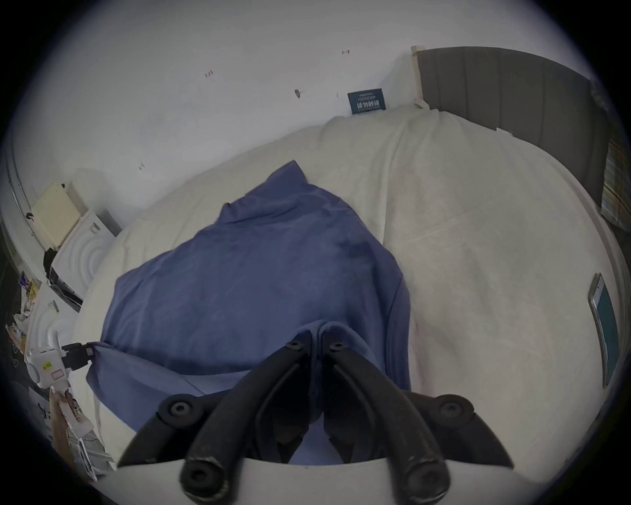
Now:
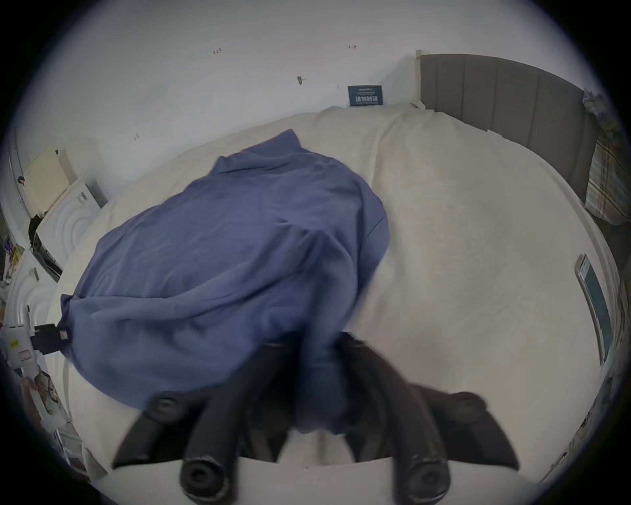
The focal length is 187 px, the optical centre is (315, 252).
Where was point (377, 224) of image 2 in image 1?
[389, 291]
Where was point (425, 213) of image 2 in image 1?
[439, 267]
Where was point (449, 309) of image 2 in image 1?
[453, 376]
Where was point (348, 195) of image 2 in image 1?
[360, 252]
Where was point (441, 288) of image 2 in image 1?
[448, 355]
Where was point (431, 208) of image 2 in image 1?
[446, 259]
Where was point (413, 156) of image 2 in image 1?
[425, 185]
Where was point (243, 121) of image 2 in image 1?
[246, 142]
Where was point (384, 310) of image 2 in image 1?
hidden
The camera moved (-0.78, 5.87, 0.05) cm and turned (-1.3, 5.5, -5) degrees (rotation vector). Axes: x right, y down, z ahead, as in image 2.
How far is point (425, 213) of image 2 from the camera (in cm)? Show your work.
Match in image 1: (439, 267)
Lens distortion: too large to triangulate
Estimated depth ≈ 16.2 cm
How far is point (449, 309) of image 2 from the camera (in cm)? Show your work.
Match in image 1: (453, 376)
Lens distortion: too large to triangulate
Estimated depth ≈ 10.5 cm
